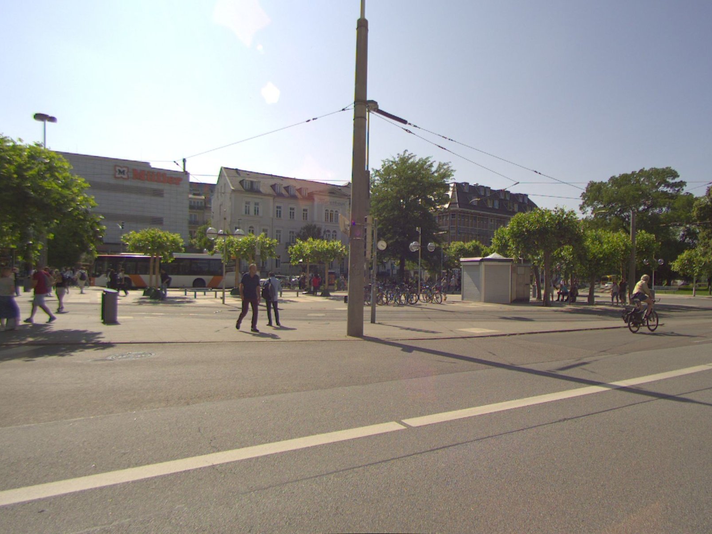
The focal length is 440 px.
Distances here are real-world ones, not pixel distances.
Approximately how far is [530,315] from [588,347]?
9644 mm

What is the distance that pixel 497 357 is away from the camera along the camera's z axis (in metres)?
8.59

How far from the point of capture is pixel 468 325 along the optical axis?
1420cm

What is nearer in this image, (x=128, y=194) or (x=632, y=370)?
(x=632, y=370)

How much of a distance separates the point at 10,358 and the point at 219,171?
70.4 metres

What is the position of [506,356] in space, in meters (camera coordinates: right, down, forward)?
(3.07, 1.76, 8.76)

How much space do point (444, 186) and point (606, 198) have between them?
40217 mm

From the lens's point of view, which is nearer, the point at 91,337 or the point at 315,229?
the point at 91,337

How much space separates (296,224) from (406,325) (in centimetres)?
6245

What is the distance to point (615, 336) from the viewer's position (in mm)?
12107

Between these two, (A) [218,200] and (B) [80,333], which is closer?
(B) [80,333]

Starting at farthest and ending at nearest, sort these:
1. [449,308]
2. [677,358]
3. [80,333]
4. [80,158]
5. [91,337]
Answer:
1. [80,158]
2. [449,308]
3. [80,333]
4. [91,337]
5. [677,358]

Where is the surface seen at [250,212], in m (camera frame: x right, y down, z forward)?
(-16.49, -8.15, 69.97)

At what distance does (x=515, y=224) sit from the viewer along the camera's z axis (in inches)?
994

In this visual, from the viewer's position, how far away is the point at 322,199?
77.0m

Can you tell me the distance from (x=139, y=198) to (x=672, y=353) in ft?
208

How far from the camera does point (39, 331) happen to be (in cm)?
1143

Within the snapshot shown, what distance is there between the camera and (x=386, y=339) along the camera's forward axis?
11.0 metres

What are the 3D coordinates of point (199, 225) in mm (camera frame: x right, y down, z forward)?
(-28399, -7129, 81355)

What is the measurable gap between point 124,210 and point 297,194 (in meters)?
25.8

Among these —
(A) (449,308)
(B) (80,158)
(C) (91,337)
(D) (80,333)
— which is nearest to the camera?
(C) (91,337)

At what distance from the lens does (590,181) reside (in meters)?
77.1

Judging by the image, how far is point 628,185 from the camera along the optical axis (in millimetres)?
71809
